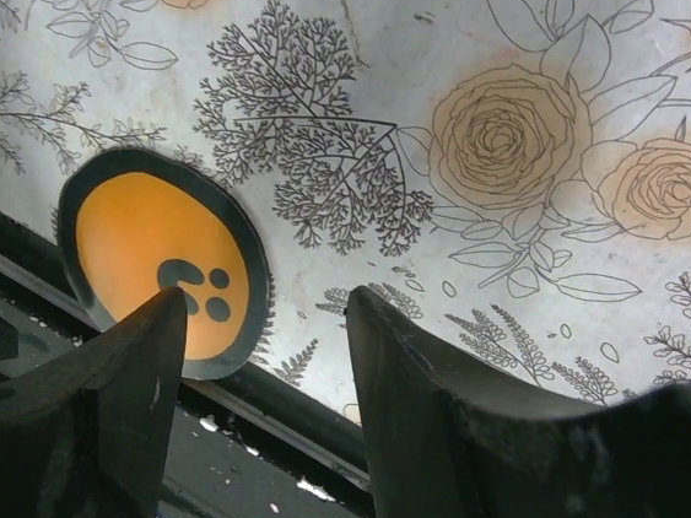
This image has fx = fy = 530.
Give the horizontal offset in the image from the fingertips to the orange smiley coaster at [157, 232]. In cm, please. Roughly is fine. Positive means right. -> -4
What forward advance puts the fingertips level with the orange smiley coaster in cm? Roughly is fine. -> 4
